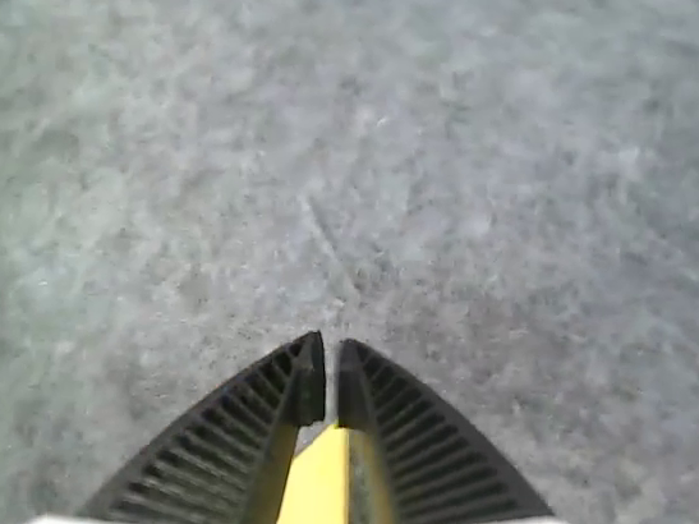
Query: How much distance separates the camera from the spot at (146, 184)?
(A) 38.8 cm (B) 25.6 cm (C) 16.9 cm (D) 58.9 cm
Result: (C)
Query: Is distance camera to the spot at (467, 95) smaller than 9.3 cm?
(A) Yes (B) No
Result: (B)
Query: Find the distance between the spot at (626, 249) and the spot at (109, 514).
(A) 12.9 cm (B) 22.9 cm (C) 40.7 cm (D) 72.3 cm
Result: (A)
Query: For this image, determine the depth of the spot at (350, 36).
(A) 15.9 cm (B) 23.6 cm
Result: (A)
